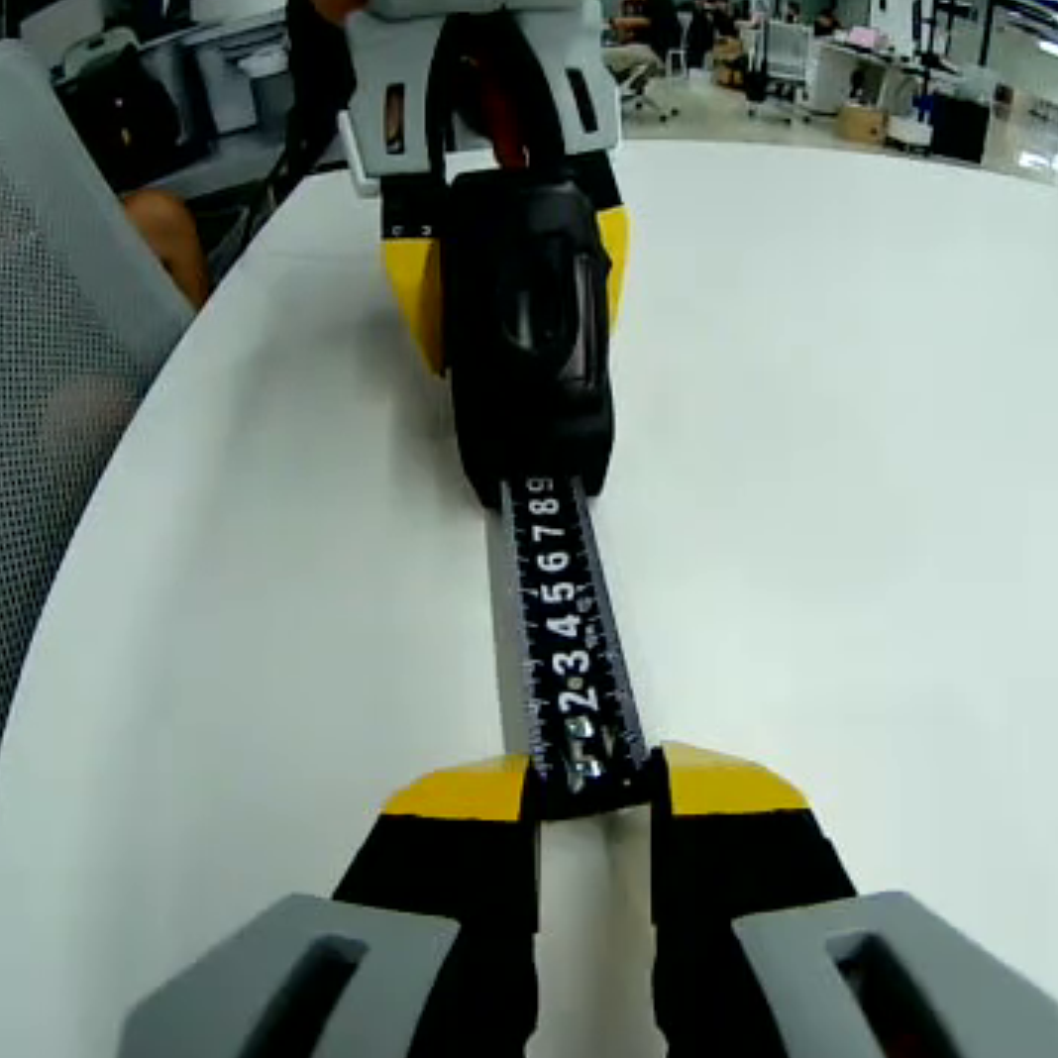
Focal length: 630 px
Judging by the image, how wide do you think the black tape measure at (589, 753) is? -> around 2.2 centimeters
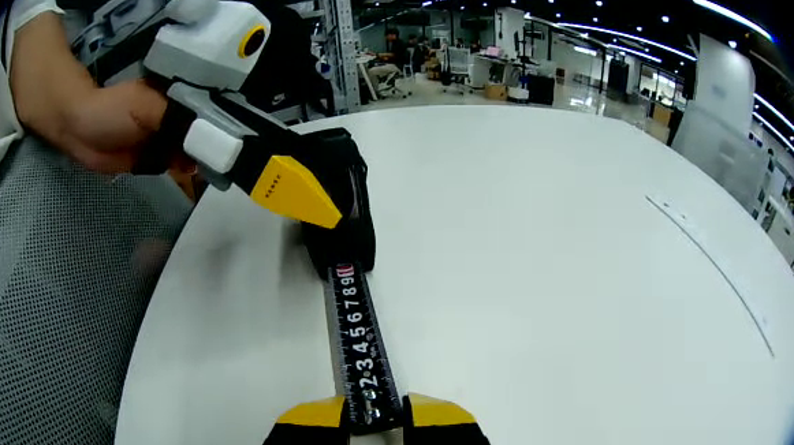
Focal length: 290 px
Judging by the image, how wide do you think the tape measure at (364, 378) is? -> around 2.4 centimeters
